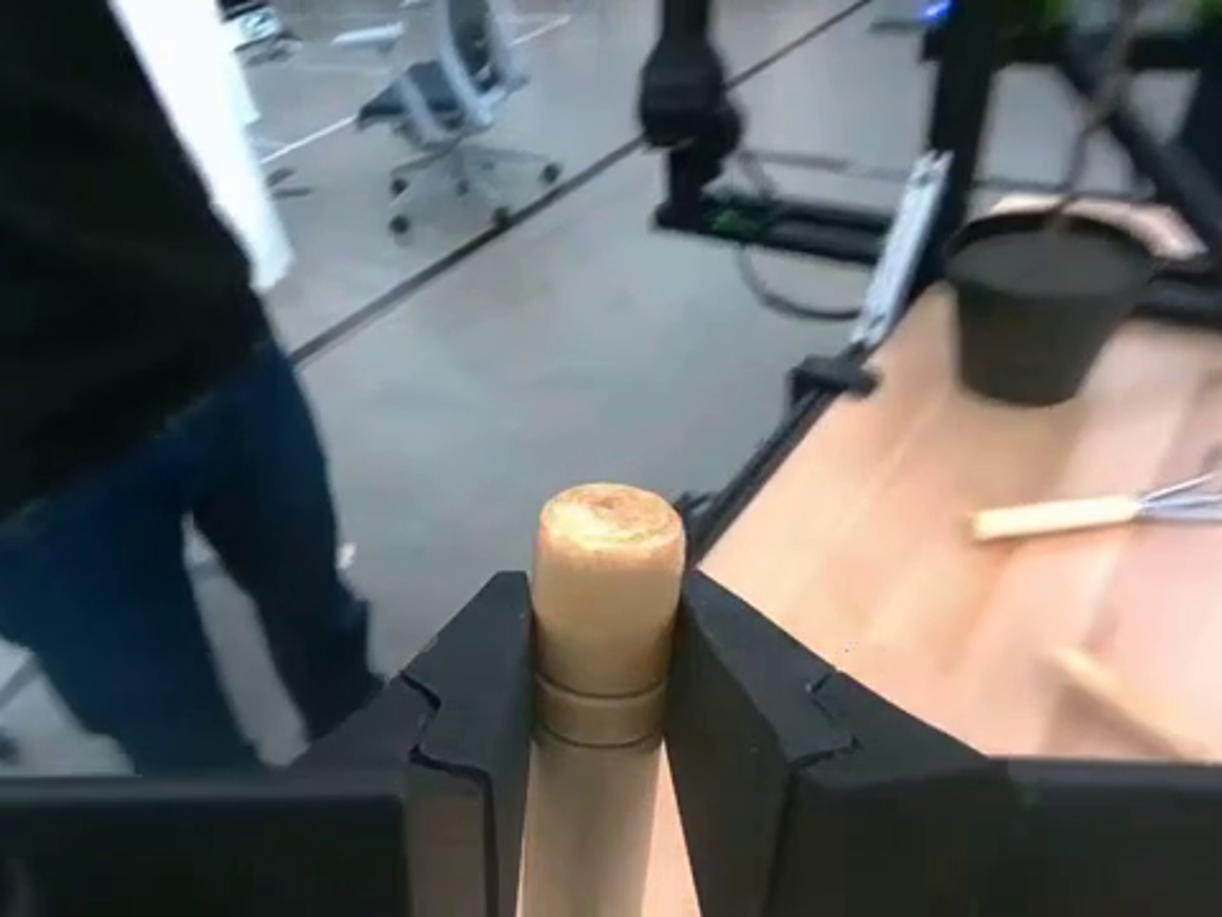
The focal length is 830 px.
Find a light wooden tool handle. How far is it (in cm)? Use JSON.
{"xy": [1106, 510], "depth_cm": 46.9}
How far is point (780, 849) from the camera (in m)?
0.066
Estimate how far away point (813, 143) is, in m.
3.011
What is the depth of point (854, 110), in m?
3.171
